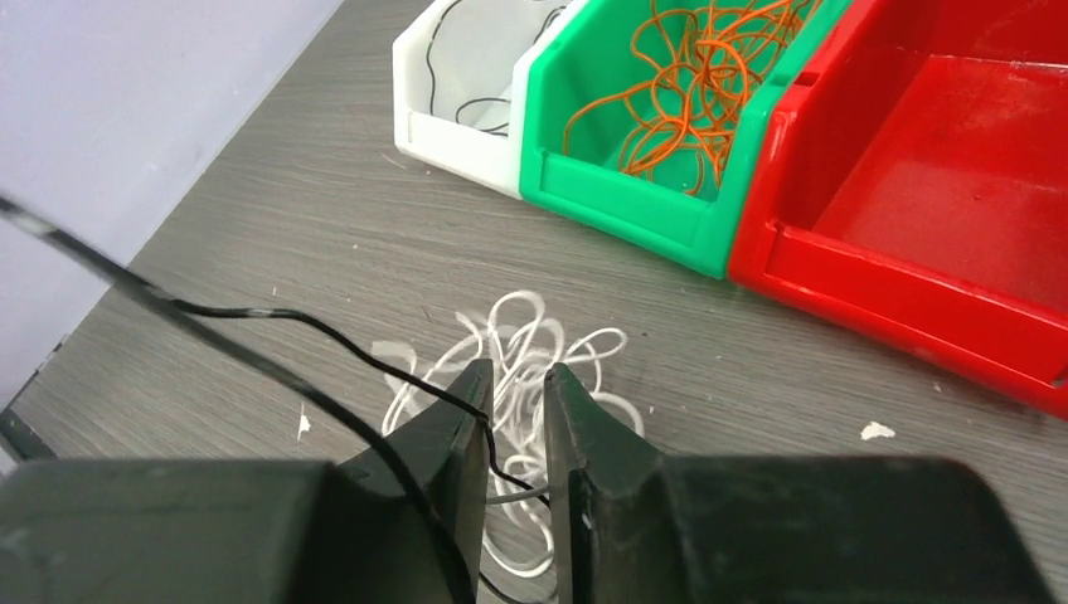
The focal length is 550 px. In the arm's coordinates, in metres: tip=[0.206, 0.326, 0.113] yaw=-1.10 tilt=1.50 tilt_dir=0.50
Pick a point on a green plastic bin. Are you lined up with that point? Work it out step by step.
Green plastic bin: at (680, 225)
Where the gripper would land if lowered vertically: (618, 482)
Gap right in the image: about 0.048 m
Gap up in the image: about 0.089 m
Image right, in the arm's axes = (cos(yaw), sin(yaw)) = (cos(-1.10), sin(-1.10)) = (0.454, -0.891)
Image up, in the arm's axes = (-sin(yaw), cos(yaw)) = (0.891, 0.454)
Move = gap right * image right + gap up * image up = 0.048 * (0.454, -0.891) + 0.089 * (0.891, 0.454) = (0.101, -0.002) m
Target = tip + move = (0.206, 0.326) + (0.101, -0.002) = (0.307, 0.324) m
Length of the move = sqrt(0.101^2 + (-0.002)^2) = 0.101 m
Lined up (within 0.02 m)? 0.101 >= 0.02, so no
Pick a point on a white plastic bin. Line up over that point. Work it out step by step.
White plastic bin: at (495, 34)
Where the gripper would land if lowered vertically: (618, 482)
Gap right in the image: about -0.040 m
Gap up in the image: about 0.298 m
Image right, in the arm's axes = (cos(yaw), sin(yaw)) = (cos(-1.10), sin(-1.10)) = (0.454, -0.891)
Image up, in the arm's axes = (-sin(yaw), cos(yaw)) = (0.891, 0.454)
Move = gap right * image right + gap up * image up = -0.040 * (0.454, -0.891) + 0.298 * (0.891, 0.454) = (0.247, 0.171) m
Target = tip + move = (0.206, 0.326) + (0.247, 0.171) = (0.453, 0.497) m
Length of the move = sqrt(0.247^2 + 0.171^2) = 0.300 m
Lined up before the move (within 0.02 m)? 0.300 >= 0.02, so no
